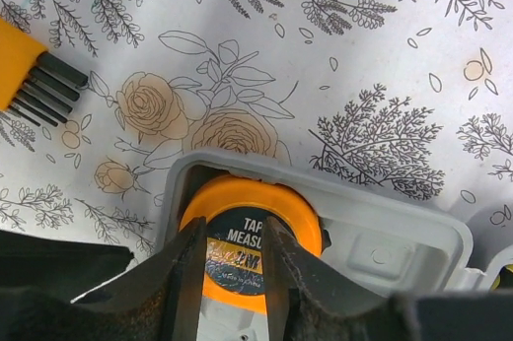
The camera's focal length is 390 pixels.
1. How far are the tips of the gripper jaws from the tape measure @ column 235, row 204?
That's about 0.9cm.
